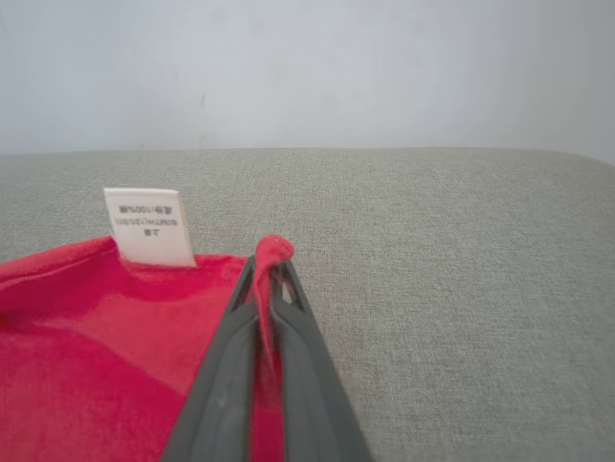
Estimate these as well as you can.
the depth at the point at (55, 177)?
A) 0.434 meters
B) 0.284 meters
B
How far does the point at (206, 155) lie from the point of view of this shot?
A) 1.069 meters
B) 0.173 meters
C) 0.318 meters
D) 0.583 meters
C
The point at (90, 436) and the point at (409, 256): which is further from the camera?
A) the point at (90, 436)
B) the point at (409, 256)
B
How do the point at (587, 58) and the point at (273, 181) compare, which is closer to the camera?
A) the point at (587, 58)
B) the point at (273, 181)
B
